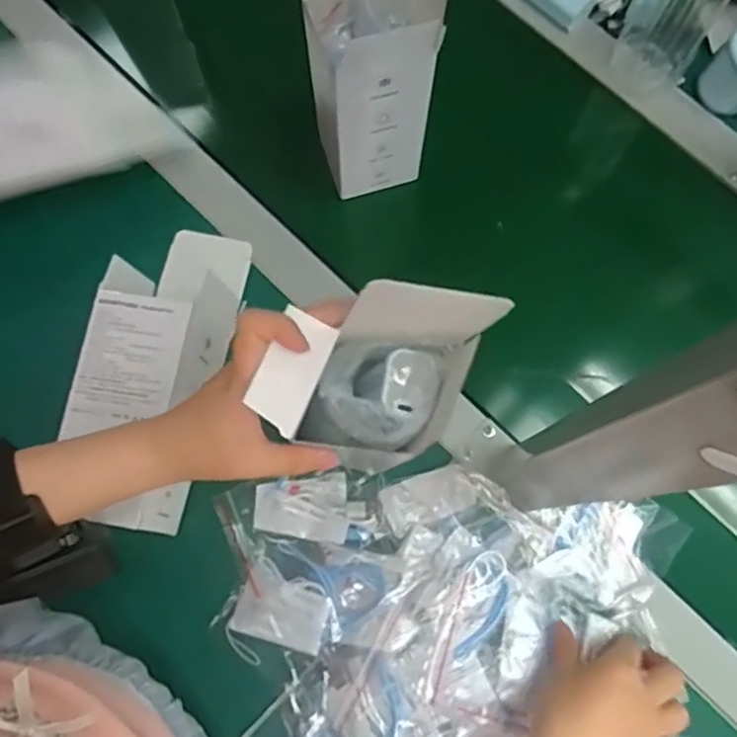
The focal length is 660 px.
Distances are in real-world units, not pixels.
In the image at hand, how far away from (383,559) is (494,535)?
0.087 meters

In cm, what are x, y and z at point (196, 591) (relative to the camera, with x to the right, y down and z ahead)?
(-12.8, 16.6, 48.9)

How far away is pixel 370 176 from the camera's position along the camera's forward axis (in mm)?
556

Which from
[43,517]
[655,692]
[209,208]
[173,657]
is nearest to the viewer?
[43,517]

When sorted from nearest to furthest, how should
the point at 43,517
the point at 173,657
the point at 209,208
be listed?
the point at 43,517 → the point at 173,657 → the point at 209,208

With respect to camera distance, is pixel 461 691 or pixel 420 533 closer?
pixel 461 691

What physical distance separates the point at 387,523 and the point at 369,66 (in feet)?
1.049

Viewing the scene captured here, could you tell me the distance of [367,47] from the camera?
15.84 inches

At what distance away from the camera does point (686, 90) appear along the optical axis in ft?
1.983

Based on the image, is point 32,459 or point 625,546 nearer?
point 32,459

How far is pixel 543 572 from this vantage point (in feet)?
1.585

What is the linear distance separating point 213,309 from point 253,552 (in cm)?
18.7

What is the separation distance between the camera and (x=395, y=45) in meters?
0.408

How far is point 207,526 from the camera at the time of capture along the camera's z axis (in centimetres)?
50.3

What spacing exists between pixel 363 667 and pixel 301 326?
0.245 metres

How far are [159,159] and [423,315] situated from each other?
31.1cm

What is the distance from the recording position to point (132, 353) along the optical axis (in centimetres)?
46.4

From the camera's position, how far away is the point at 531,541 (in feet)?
1.588

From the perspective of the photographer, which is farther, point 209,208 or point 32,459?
point 209,208

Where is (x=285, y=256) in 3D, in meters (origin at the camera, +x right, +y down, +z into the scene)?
(-0.080, -0.107, 0.629)

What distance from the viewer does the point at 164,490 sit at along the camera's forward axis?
0.475 metres

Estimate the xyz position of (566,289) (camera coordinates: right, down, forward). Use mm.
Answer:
(259, -103, 860)

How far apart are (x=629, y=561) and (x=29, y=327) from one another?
1.745 feet
